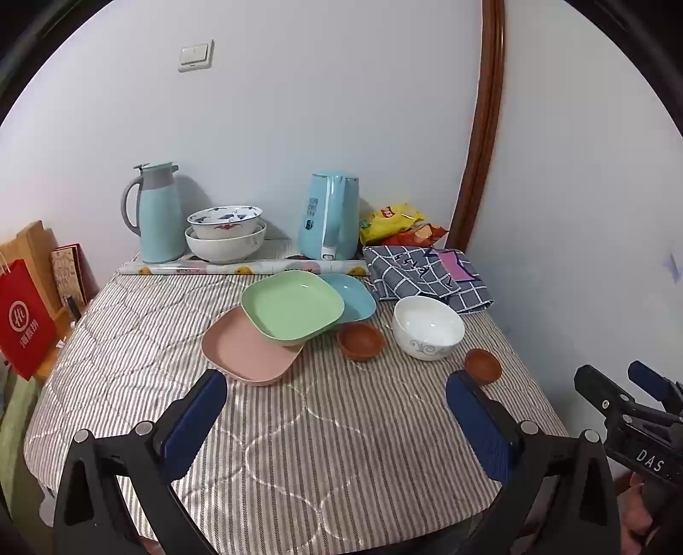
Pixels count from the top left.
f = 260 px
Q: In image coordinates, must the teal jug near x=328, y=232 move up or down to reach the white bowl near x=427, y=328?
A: down
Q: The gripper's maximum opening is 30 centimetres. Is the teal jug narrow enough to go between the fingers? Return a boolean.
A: true
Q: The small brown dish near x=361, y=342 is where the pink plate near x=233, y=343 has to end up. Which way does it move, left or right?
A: right
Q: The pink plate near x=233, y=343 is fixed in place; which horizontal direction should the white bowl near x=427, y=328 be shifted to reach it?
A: left
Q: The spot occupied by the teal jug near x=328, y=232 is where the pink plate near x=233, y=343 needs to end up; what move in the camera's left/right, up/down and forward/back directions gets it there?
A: right 14.2 centimetres; up 20.2 centimetres; forward 13.5 centimetres
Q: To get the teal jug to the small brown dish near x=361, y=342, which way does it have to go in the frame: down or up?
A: down
